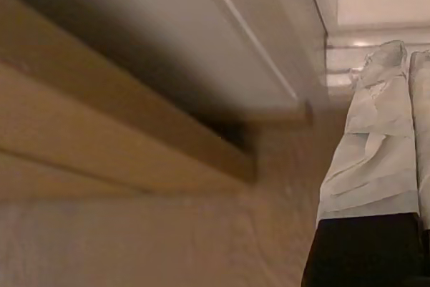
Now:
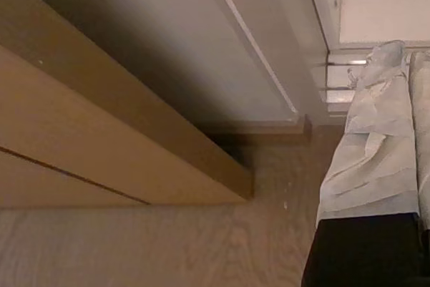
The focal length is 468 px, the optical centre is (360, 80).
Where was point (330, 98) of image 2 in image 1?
[330, 81]
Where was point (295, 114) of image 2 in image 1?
[295, 99]
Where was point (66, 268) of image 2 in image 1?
[75, 258]
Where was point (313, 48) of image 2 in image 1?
[310, 32]
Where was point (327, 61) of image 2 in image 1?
[325, 44]
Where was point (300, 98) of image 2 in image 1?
[300, 83]
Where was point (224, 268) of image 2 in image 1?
[231, 254]
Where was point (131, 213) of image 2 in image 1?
[136, 202]
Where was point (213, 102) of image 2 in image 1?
[212, 91]
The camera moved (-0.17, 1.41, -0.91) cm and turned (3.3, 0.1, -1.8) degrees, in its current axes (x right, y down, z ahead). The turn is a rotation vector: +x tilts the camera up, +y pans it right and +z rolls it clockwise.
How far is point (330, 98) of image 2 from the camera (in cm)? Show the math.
In image 1: (330, 81)
Lens distortion: small
With the camera's turn undone = (330, 81) rotated by (-3.3, -0.1, 1.8) degrees = (329, 107)
Disparity in y = 107 - 98 = 9 px, too small to triangulate
Depth by eye ≈ 71.3 cm
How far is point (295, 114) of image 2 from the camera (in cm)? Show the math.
In image 1: (295, 99)
Lens distortion: small
With the camera's turn undone = (295, 99) rotated by (-3.3, -0.1, 1.8) degrees = (293, 124)
Disparity in y = 124 - 114 = 10 px
Pixels from centre = 124 - 80 = 44 px
Depth = (focal length · move down - pixels from centre · move ahead) / disparity = (468 · 1.41 - 44 · (-0.91)) / 10 = (659.88 - (-40.04)) / 10 = 699.92 / 10 = 70.0 cm
